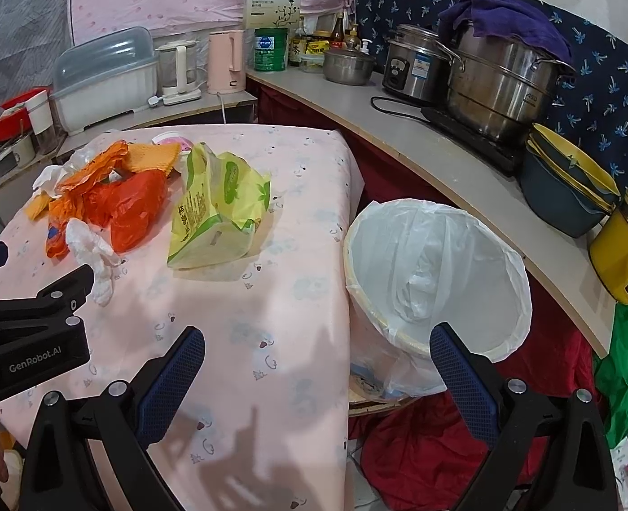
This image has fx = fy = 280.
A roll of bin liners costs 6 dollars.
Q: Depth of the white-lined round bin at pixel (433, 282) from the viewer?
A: 18 inches
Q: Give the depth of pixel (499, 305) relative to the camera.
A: 13 inches
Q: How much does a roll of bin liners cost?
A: 6 dollars
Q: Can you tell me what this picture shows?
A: A robot's gripper reaches into a kitchen-like space with crumpled plastic bags on a covered table, a lined trash bin beside it, and cookware on a counter behind.
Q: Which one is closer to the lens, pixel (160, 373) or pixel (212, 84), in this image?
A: Pixel (160, 373)
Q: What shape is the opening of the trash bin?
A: Round
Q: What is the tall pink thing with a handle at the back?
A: It looks like an electric kettle or pitcher.
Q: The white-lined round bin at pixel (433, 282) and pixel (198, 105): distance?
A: 33 inches
